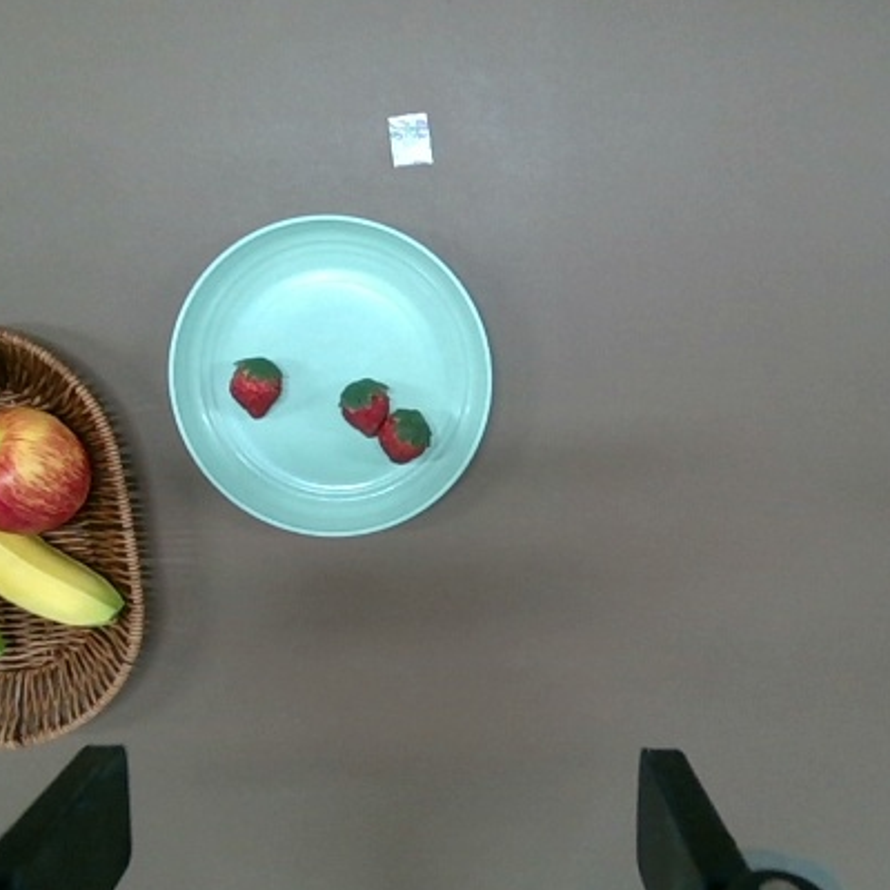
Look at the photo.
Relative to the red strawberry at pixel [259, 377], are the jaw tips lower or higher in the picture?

lower

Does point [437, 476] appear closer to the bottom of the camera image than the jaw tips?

no

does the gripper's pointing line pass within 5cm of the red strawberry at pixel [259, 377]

no

